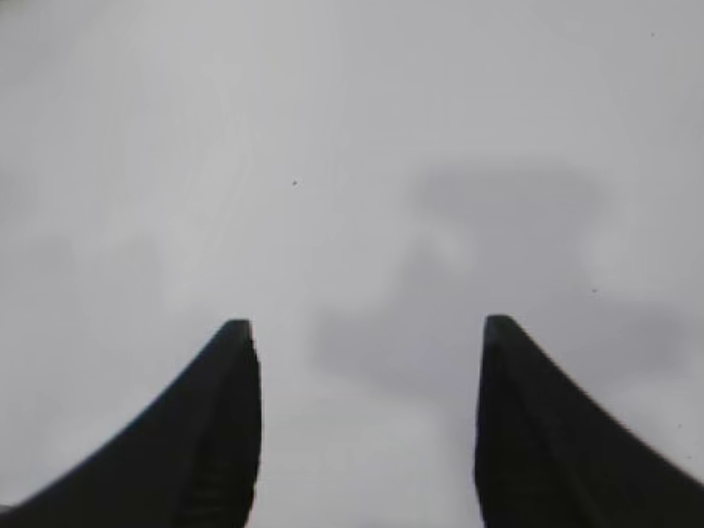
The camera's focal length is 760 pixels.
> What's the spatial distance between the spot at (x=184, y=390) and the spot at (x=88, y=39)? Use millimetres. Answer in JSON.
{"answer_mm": 447}
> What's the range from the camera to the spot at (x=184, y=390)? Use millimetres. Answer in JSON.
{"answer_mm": 95}
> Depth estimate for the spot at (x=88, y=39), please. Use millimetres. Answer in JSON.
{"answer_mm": 485}
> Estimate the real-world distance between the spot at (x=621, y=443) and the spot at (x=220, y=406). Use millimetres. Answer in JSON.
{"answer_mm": 46}
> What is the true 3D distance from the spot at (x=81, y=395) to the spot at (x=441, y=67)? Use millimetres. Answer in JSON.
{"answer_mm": 274}
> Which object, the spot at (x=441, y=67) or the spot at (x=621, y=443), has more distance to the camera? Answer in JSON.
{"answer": "spot at (x=441, y=67)"}
